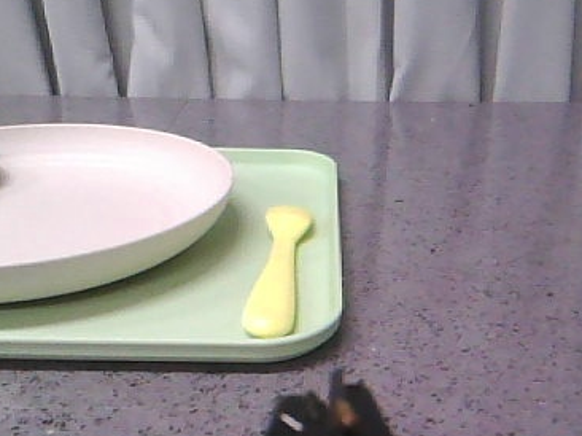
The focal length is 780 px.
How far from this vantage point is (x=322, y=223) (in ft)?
1.444

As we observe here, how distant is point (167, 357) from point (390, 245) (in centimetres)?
15.8

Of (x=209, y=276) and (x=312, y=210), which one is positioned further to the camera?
(x=312, y=210)

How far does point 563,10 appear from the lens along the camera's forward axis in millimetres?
689

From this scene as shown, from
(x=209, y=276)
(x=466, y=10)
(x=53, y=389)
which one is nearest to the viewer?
(x=53, y=389)

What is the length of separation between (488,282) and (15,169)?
1.056 ft

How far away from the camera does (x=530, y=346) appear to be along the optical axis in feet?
1.051

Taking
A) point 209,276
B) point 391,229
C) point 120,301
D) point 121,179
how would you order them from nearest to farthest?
point 120,301 < point 209,276 < point 391,229 < point 121,179

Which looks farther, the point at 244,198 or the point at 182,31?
the point at 182,31

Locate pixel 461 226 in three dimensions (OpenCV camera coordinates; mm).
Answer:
(97, 5, 444)

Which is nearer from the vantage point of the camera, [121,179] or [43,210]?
[43,210]

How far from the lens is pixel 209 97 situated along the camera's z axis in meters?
0.743

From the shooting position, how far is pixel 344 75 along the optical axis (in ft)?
2.399

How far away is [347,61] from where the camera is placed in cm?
72.5

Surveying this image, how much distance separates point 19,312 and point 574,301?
249 millimetres

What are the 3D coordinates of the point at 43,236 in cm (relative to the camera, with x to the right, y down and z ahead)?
(-13.2, 1.0, 42.5)

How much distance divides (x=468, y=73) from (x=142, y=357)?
1.652 feet

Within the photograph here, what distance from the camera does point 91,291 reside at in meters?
0.364

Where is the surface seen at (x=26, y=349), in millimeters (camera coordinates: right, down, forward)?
(-102, 51, 306)

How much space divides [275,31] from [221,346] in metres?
0.474

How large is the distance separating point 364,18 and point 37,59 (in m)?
0.315

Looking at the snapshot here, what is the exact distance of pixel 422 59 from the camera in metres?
0.712

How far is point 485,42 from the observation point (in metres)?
0.717
